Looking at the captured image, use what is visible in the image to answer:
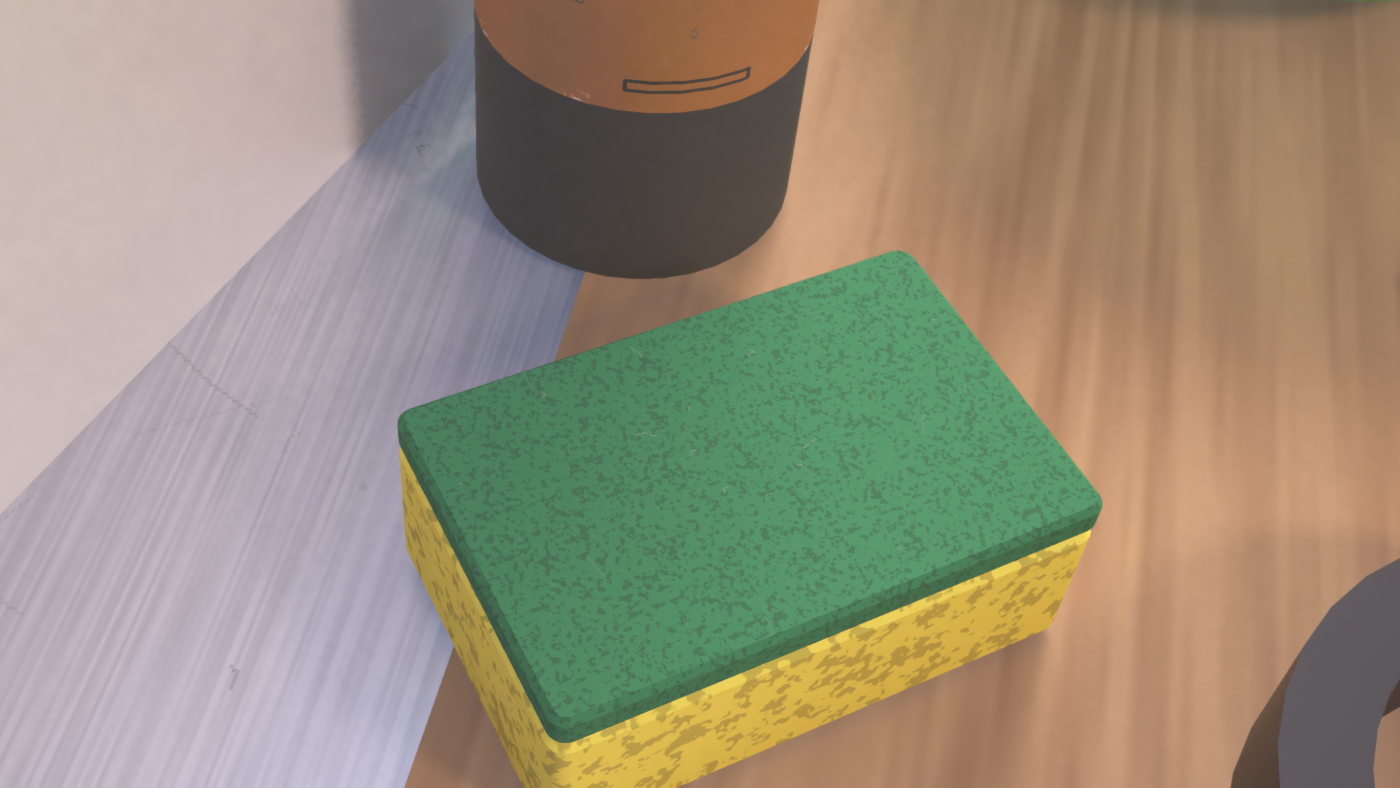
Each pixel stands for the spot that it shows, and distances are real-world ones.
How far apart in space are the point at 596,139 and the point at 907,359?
0.068 meters

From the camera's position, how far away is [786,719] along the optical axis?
0.862 feet

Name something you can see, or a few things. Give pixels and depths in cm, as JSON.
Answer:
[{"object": "sponge", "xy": [737, 526], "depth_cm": 25.3}]

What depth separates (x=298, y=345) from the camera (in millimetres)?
314

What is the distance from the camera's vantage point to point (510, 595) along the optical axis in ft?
0.797

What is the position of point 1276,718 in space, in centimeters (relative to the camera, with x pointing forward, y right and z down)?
(25.6, 8.2, 4.6)

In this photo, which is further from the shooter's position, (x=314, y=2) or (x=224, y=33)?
(x=314, y=2)

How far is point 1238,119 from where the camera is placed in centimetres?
37.2

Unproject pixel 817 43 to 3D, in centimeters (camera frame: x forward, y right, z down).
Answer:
(37.6, 2.4, -7.3)

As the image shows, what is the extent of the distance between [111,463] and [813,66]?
0.531 ft

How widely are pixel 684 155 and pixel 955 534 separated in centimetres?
8.8

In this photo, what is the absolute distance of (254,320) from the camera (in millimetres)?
317

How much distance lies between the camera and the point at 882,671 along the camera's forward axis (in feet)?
0.874

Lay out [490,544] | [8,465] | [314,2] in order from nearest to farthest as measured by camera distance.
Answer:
[490,544]
[8,465]
[314,2]

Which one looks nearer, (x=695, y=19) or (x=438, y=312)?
(x=695, y=19)

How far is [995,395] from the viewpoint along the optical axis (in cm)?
27.3

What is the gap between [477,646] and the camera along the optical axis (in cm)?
25.8

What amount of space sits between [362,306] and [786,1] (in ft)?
0.304
